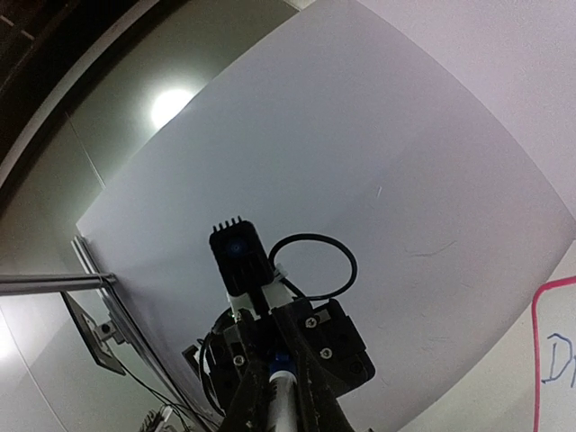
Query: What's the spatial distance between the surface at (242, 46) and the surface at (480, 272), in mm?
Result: 1188
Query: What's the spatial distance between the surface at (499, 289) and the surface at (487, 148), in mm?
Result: 337
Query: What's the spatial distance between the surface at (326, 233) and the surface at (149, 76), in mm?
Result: 1107
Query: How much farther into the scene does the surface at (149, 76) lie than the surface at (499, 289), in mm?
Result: 638
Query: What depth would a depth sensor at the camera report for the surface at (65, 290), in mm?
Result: 565
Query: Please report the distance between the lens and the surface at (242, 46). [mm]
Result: 1169
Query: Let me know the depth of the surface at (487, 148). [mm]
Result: 631
